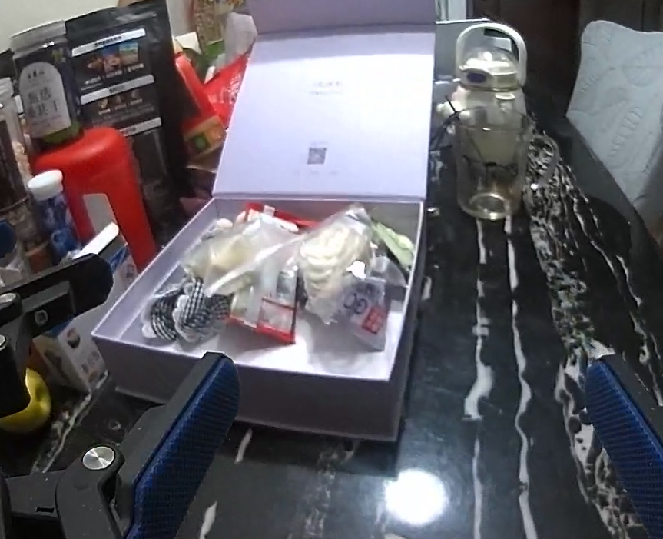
The photo places pixel (598, 1) at a depth of 280.8 cm.
distance from pixel (429, 464) to pixel (375, 88) is roughly 37.4 cm
Measured point to point, pixel (402, 226) and pixel (636, 360) are 24.7 cm apart.
